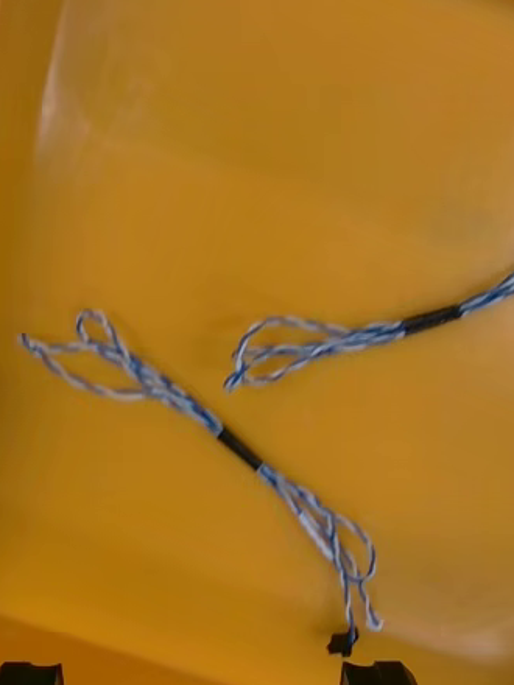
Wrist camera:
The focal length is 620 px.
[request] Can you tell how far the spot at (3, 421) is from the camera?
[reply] 220 mm
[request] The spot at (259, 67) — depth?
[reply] 199 mm
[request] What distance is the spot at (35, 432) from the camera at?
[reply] 221 mm
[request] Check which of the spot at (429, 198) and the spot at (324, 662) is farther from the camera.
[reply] the spot at (324, 662)
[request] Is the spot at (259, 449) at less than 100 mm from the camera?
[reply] no
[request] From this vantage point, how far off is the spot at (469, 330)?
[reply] 218 mm
